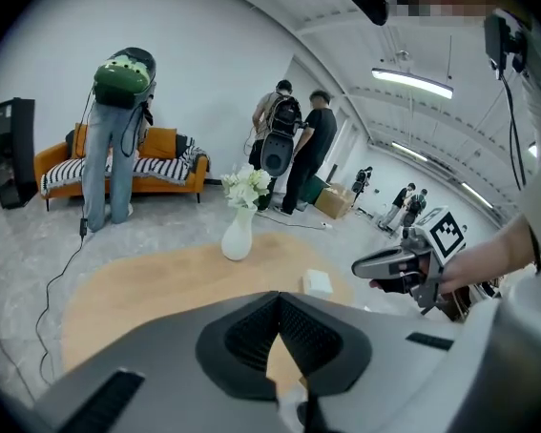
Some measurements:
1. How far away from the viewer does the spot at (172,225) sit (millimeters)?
Roughly 1120 mm.
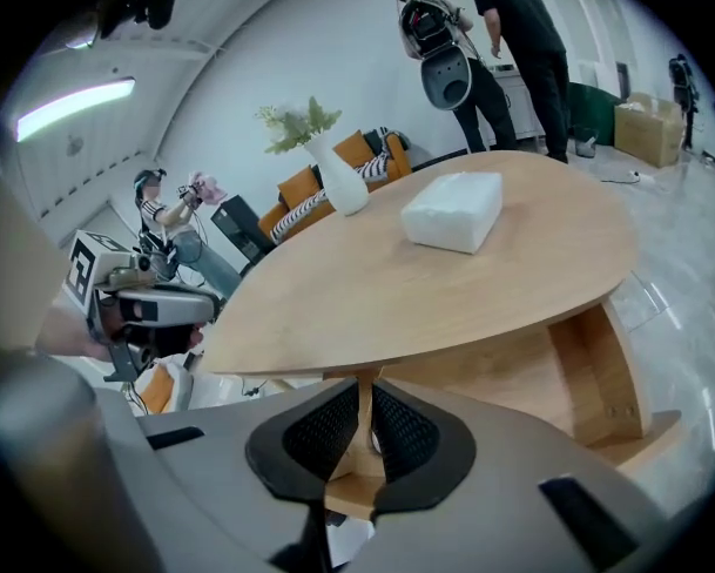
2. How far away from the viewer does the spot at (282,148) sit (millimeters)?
Roughly 332 mm.
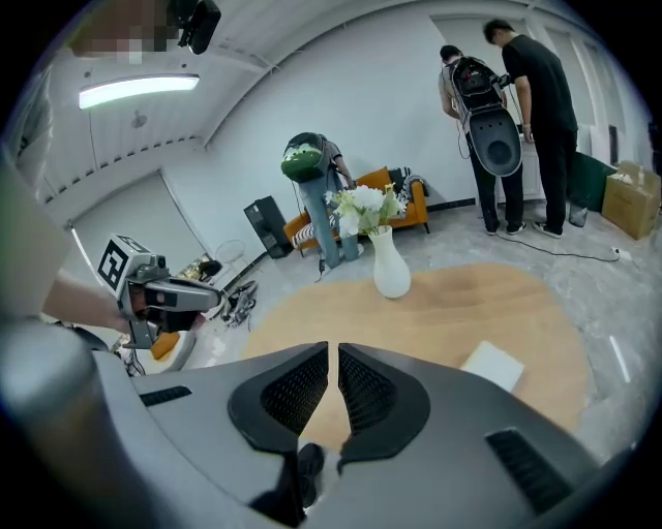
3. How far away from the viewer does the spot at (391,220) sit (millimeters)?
Roughly 1417 mm.
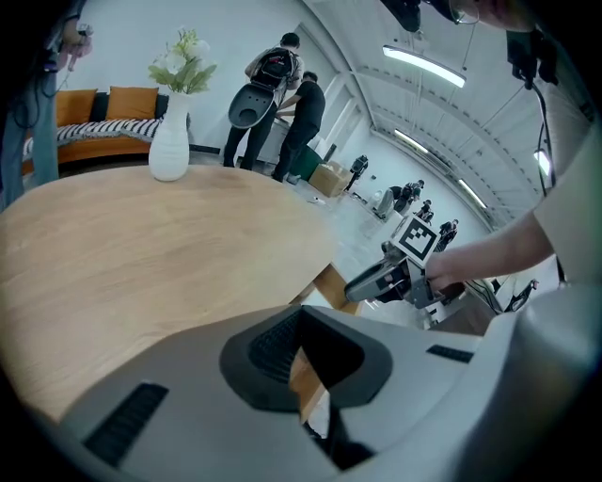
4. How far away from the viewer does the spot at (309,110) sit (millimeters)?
Roughly 1293 mm.
